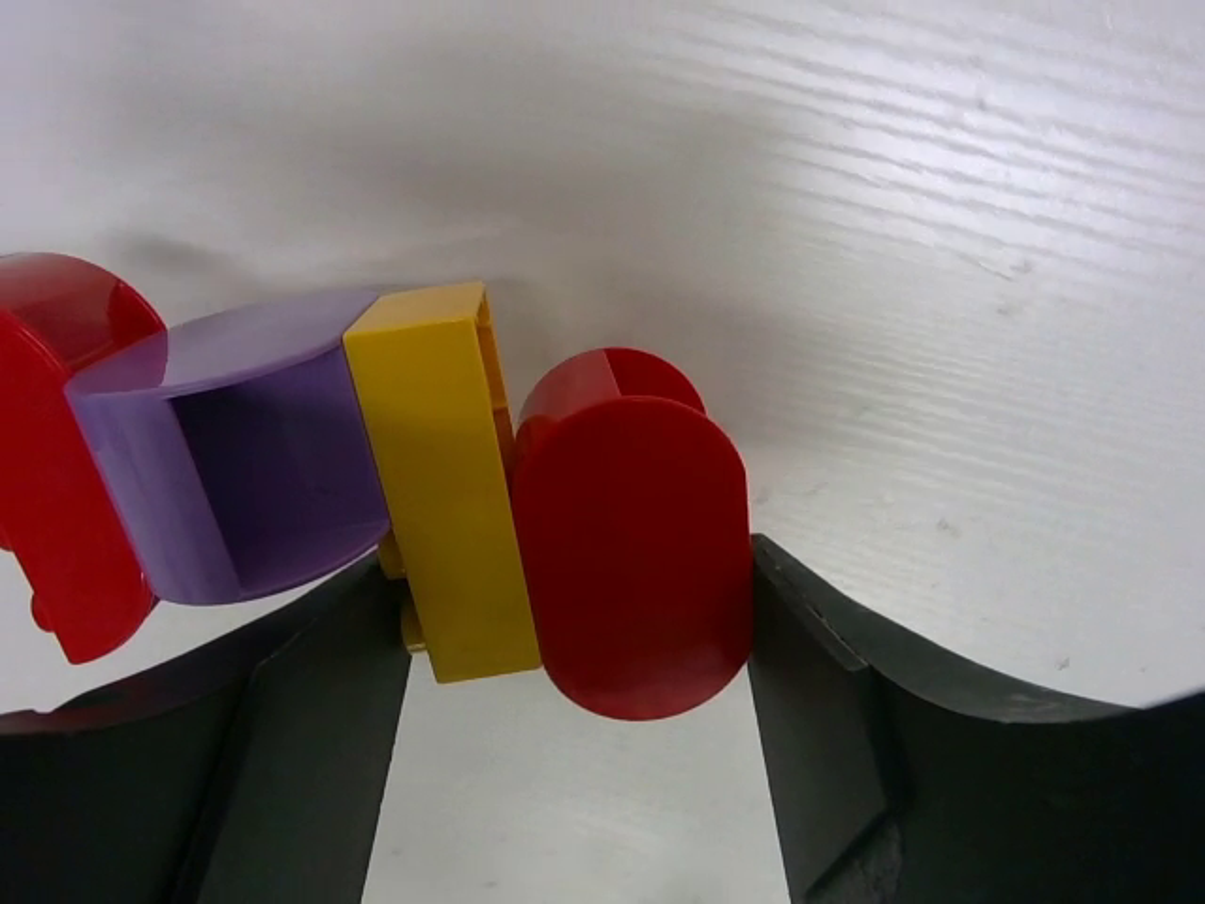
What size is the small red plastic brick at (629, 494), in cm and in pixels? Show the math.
Actual span ~ 6.9 cm
Opposite edges: (619, 348), (645, 718)
Apparent span = sqrt((645 - 619)**2 + (718 - 348)**2) = 371 px
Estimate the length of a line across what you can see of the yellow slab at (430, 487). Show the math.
Actual span ~ 1.9 cm
Opposite edges: (386, 496), (506, 472)
Apparent span = sqrt((506 - 386)**2 + (496 - 472)**2) = 122 px
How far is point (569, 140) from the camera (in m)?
0.148
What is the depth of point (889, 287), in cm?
14.9
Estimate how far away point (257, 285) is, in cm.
17.0
